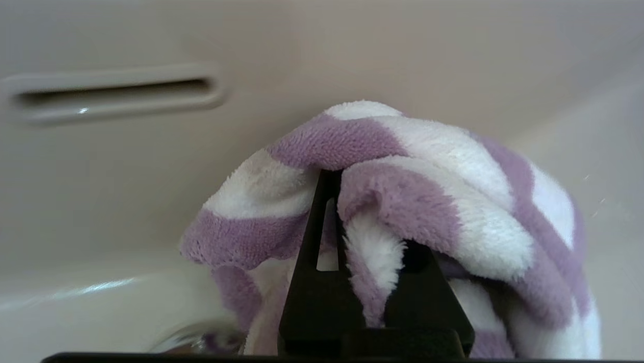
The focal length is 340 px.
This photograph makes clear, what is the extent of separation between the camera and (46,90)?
0.362 feet

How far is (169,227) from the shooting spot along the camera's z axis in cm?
16.8

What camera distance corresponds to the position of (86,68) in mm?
110

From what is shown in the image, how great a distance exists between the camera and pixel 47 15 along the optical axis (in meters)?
0.099

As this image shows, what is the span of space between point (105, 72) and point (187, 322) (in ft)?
0.389

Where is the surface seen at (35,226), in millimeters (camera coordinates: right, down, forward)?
(-122, 19, 143)

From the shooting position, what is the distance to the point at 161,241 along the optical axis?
171 mm

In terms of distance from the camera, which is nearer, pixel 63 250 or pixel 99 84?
pixel 99 84

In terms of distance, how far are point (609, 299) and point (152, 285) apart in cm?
25.1

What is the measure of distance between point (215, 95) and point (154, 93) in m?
0.021

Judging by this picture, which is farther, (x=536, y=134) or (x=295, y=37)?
(x=536, y=134)

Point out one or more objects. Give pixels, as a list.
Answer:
- soft lilac-and-white striped terry towel (406, 191)

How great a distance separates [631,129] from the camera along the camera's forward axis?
19.9 centimetres

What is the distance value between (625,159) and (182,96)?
245 mm

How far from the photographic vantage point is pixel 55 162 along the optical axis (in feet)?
0.422

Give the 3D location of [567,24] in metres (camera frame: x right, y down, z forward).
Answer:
(0.128, -0.082, 0.176)

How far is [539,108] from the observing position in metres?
0.210
